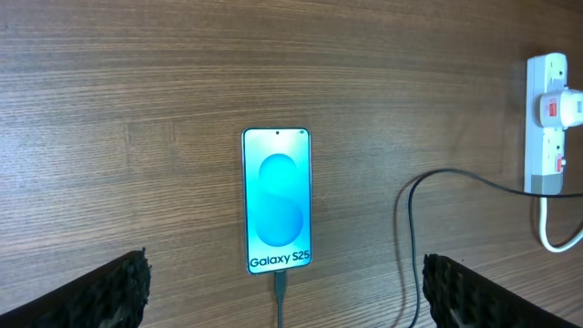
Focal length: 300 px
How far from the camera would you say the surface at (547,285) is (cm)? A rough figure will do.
48 cm
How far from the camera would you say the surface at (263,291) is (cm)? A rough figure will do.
31 cm
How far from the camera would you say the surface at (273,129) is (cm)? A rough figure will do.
29 cm
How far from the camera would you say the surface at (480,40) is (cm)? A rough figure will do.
40 cm
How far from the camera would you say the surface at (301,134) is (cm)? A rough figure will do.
30 cm
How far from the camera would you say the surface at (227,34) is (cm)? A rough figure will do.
28 cm
